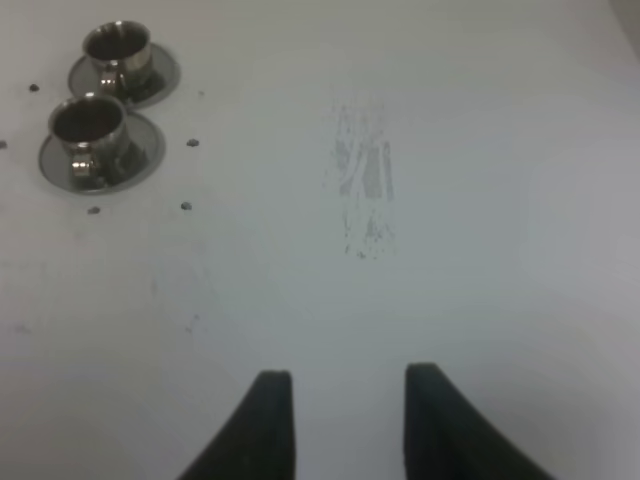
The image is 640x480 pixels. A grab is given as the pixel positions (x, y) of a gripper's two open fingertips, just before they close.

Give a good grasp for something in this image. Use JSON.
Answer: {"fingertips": [[78, 192], [134, 117]]}

